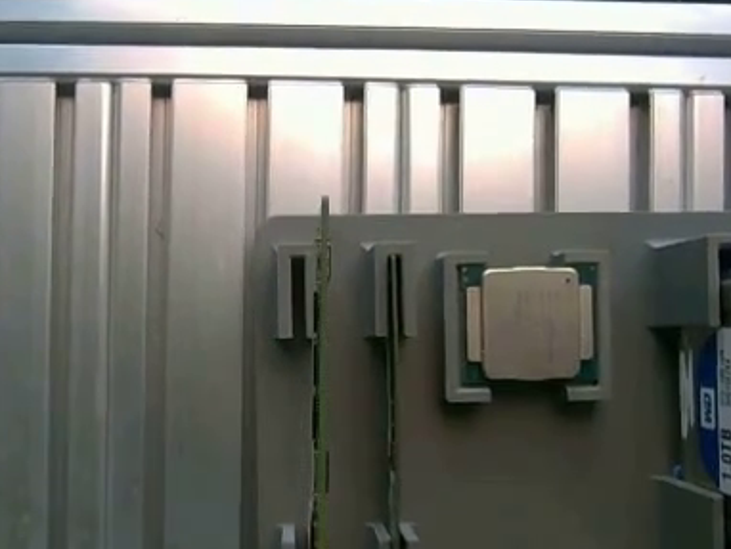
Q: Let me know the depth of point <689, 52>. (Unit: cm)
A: 34.3 centimeters.
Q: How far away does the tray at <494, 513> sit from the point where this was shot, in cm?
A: 30.3 centimeters.
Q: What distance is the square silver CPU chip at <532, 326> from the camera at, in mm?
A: 297 millimeters.
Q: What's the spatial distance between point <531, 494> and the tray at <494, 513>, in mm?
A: 17 millimeters.
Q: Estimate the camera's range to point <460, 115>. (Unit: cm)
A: 32.5 centimeters.
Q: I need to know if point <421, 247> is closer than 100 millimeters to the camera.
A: No.
